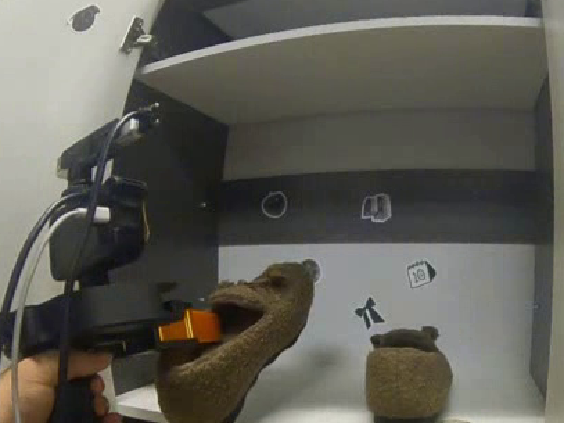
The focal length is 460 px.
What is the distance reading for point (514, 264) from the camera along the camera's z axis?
551mm

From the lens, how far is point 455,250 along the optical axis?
58.8 centimetres

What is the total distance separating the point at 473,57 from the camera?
45.6 cm

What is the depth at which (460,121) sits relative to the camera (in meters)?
0.622

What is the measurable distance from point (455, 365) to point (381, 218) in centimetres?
26.7

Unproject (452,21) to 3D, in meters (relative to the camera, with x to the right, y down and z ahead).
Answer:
(0.148, -0.233, 0.400)

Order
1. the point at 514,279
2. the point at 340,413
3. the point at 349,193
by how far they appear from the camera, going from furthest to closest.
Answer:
the point at 349,193
the point at 514,279
the point at 340,413

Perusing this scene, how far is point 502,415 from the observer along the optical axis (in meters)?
0.349

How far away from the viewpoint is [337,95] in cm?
62.3

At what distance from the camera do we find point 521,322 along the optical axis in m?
0.530

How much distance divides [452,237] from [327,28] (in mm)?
368

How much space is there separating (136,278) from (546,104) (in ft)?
1.806

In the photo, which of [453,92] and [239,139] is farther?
[239,139]

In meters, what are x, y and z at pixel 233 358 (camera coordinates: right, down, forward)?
(-0.044, 0.130, 0.344)

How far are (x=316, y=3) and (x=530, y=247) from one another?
0.530 m

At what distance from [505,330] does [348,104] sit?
0.448 m

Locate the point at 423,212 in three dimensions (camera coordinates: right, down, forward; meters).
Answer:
(0.201, 0.000, 0.617)

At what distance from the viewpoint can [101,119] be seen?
0.491m

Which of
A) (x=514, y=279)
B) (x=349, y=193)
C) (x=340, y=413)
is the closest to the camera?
(x=340, y=413)

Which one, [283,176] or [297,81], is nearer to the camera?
[297,81]

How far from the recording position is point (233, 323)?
0.379 metres

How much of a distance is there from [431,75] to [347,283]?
35.4 cm

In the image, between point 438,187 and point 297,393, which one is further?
point 438,187
